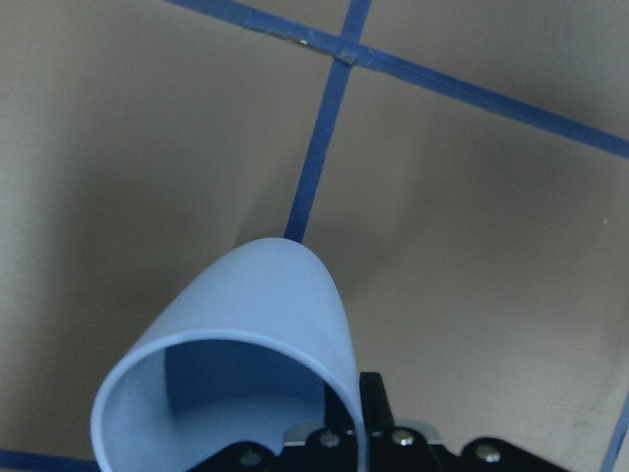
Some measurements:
- How far does the cup near x=247, y=325 lie from the point of view of this shot? [centimetres]
- Approximately 11.9cm
- So how far away from us is the surface at x=193, y=20 in this picture? [centimetres]
- Approximately 20.8cm
- Is the surface at x=549, y=177 out past 10cm from the camera? Answer yes or no.
- Yes
- I want to know how far the surface at x=613, y=190 is from the cup near x=247, y=325. [centimetres]
- Approximately 24.4cm
- closer to camera: the surface at x=613, y=190 or the surface at x=48, y=80?
- The surface at x=48, y=80
